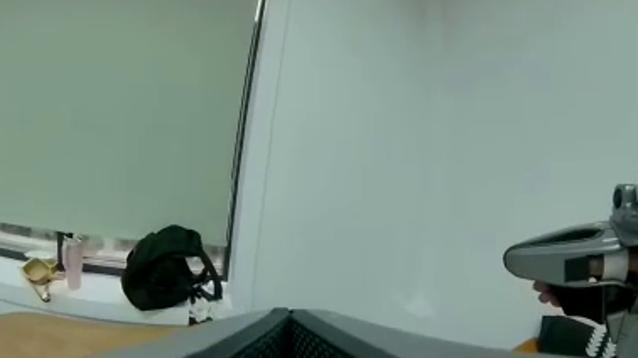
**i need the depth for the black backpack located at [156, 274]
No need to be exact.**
99 centimetres.

